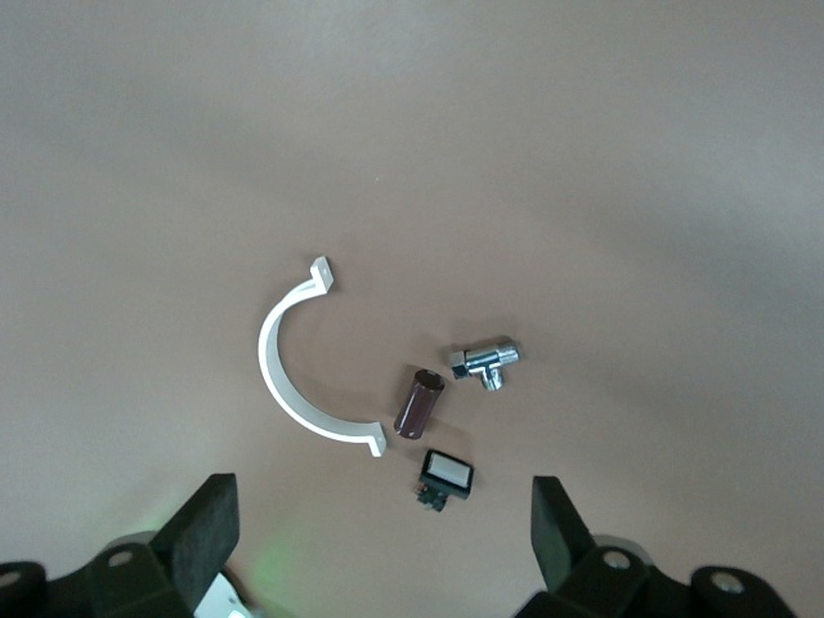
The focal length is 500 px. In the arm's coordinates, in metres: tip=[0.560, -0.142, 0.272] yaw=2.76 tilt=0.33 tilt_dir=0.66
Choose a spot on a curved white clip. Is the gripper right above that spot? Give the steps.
Curved white clip: pixel (299, 408)
Going straight down, the gripper lands at: (458, 269)
Offset right in the picture ≈ -0.154 m
Offset up in the picture ≈ -0.144 m
Picture right, in the arm's axes = (cos(yaw), sin(yaw)) = (cos(2.76), sin(2.76)) = (-0.928, 0.372)
Picture up, in the arm's axes = (-sin(yaw), cos(yaw)) = (-0.372, -0.928)
Move = offset right × picture right + offset up × picture up = -0.154 × (-0.928, 0.372) + (-0.144) × (-0.372, -0.928) = (0.196, 0.076) m
New position = tip + move = (0.560, -0.142) + (0.196, 0.076) = (0.756, -0.066) m
Length of the move = √(0.196² + 0.076²) = 0.210 m
Lined up (within 0.02 m)? 0.210 ≥ 0.02, so no
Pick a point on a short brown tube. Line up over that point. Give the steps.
Short brown tube: pixel (428, 385)
Going straight down, the gripper lands at: (458, 269)
Offset right in the picture ≈ -0.024 m
Offset up in the picture ≈ -0.103 m
Picture right, in the arm's axes = (cos(yaw), sin(yaw)) = (cos(2.76), sin(2.76)) = (-0.928, 0.372)
Picture up, in the arm's axes = (-sin(yaw), cos(yaw)) = (-0.372, -0.928)
Move = offset right × picture right + offset up × picture up = -0.024 × (-0.928, 0.372) + (-0.103) × (-0.372, -0.928) = (0.061, 0.087) m
New position = tip + move = (0.560, -0.142) + (0.061, 0.087) = (0.621, -0.055) m
Length of the move = √(0.061² + 0.087²) = 0.106 m
Lined up already (within 0.02 m)? 0.106 ≥ 0.02, so no
